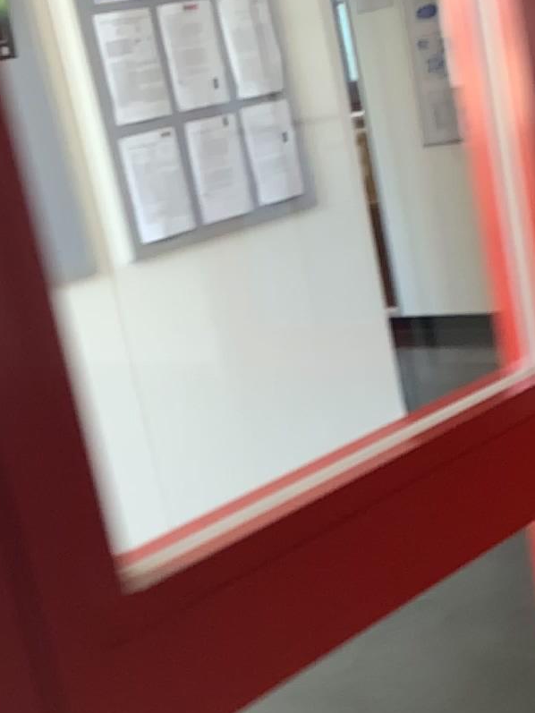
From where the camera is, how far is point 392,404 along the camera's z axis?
4.98 m

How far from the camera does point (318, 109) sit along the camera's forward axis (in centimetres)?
473

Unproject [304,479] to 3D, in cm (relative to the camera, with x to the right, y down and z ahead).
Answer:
(2, 7, 81)

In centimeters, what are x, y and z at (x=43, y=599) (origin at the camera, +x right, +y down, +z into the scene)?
(-10, 11, 66)

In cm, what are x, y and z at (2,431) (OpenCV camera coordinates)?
(-12, 3, 64)

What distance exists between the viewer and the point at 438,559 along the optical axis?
2.81 ft

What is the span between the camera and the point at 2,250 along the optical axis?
0.64 m

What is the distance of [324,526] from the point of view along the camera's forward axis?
796 mm

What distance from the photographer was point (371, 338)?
4986 mm

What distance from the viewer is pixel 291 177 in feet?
15.2

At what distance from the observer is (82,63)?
3.96 m

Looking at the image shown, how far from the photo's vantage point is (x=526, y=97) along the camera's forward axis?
0.95 meters
